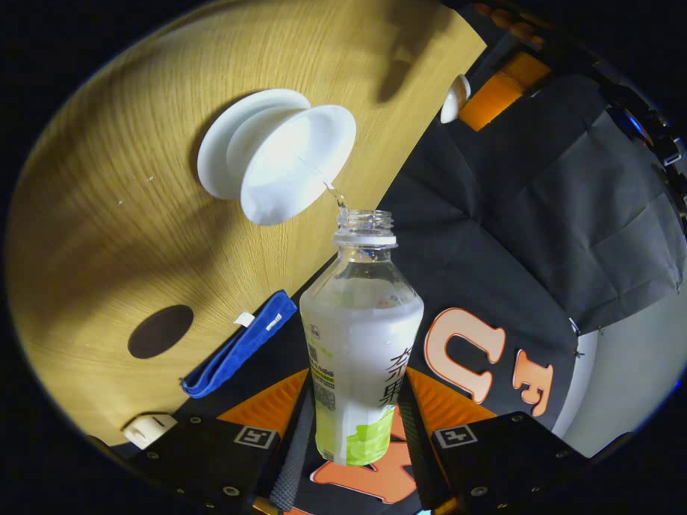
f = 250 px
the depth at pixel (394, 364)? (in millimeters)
I'd say 95 mm.

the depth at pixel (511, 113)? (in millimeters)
I'd say 524 mm.

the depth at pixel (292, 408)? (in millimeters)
I'd say 88 mm.

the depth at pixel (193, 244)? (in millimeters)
I'd say 146 mm.

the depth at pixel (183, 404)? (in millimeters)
I'd say 334 mm.

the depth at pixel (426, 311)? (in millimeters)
I'd say 572 mm.

